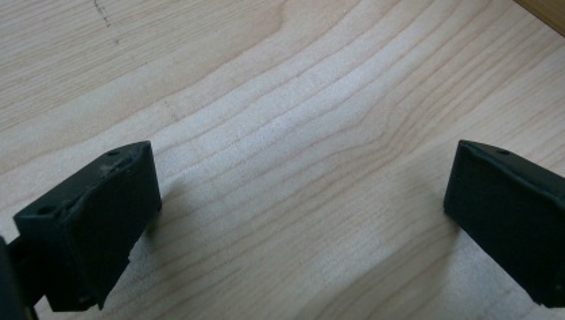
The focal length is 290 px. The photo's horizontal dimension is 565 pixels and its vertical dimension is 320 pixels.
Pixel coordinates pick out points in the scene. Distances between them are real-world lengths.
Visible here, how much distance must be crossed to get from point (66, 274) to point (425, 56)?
5.29 inches

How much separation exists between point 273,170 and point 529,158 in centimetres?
9.0

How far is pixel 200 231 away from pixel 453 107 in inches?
3.97

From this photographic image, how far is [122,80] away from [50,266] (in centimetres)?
7.8

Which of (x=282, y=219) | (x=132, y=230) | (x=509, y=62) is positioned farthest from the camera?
(x=509, y=62)

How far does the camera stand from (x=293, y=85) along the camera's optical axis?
0.11m

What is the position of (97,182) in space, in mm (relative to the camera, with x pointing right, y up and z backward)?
(-39, -5, -61)

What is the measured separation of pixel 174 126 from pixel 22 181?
5.2 cm

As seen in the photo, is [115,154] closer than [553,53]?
Yes

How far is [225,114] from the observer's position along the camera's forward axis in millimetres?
106

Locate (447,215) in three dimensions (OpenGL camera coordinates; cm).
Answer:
(5.3, -1.8, -9.4)

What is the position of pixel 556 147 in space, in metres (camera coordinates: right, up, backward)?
(0.097, 0.004, -0.104)

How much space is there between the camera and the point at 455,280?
86mm

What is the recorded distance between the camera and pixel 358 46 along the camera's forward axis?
0.12 metres

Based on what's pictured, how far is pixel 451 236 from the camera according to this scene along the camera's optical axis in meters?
0.09

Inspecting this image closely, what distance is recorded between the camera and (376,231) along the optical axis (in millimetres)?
91

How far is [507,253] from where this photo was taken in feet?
0.22

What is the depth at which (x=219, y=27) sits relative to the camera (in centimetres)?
12.2

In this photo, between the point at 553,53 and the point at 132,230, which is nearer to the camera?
the point at 132,230

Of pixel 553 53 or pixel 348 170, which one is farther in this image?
pixel 553 53

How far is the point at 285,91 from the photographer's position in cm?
11.0

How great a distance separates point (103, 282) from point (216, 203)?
0.04 metres

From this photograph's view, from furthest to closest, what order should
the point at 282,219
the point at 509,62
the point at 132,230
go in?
the point at 509,62
the point at 282,219
the point at 132,230
